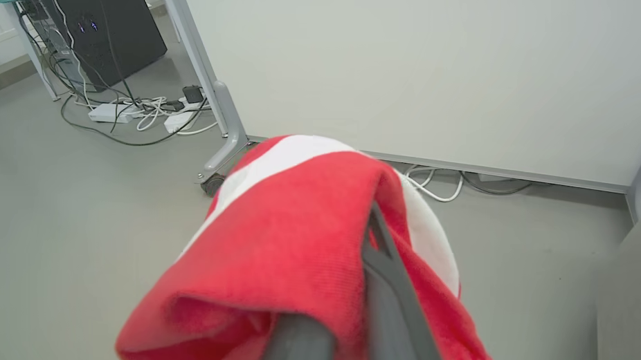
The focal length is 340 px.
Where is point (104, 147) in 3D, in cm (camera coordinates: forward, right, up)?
(128.7, -77.2, 11.6)

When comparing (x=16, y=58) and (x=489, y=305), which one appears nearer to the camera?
(x=489, y=305)

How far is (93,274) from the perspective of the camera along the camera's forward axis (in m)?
0.805

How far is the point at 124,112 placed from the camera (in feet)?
4.833

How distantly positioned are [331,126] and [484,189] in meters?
0.395

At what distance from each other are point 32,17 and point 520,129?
1.933 metres

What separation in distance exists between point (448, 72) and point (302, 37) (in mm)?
307

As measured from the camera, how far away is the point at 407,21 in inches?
23.36

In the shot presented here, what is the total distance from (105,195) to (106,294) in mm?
393

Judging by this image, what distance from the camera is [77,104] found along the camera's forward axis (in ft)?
5.535

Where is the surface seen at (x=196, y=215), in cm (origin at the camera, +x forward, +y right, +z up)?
(89.3, -31.4, -9.1)

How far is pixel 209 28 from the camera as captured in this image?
0.820 meters

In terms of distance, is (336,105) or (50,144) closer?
(336,105)

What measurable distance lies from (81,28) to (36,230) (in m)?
1.008

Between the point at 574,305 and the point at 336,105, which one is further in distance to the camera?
the point at 336,105

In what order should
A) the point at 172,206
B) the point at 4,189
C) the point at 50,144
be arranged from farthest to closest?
the point at 50,144
the point at 4,189
the point at 172,206

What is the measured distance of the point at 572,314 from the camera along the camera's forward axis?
1.658 ft

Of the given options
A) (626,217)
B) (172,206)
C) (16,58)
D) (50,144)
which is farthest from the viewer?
(16,58)

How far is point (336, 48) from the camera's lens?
693mm

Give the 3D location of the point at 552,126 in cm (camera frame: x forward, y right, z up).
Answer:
(58.2, 42.5, 10.0)

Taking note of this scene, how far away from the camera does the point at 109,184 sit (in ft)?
3.572

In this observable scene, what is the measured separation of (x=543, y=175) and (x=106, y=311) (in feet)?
3.064

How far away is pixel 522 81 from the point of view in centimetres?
56.1
